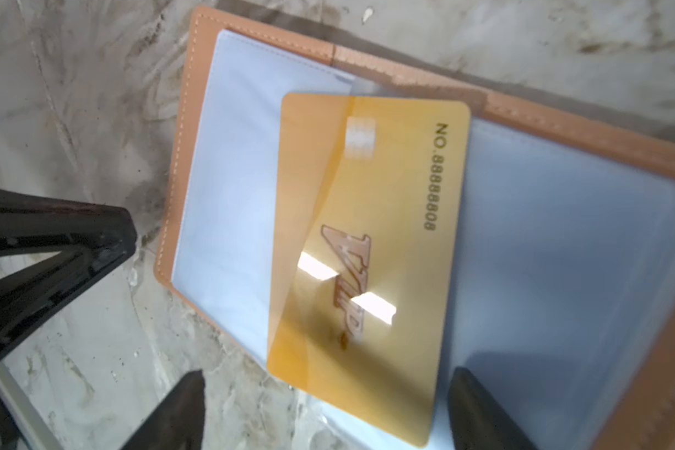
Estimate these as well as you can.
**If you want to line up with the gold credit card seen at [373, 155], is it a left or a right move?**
right

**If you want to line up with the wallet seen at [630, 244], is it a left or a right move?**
right

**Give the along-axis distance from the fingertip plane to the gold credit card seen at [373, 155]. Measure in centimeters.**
2.8

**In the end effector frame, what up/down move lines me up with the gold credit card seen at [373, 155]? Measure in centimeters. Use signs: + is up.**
+4.9

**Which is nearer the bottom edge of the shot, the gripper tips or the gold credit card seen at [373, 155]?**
the gripper tips

